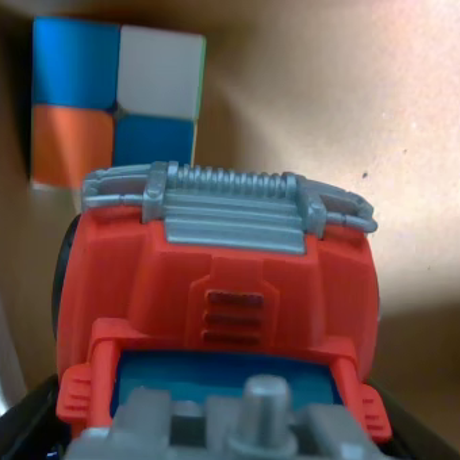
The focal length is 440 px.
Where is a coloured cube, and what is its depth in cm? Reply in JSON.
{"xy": [161, 62], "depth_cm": 13.0}
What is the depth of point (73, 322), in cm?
8.0
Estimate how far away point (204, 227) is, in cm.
7.7
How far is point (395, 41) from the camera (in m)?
0.183
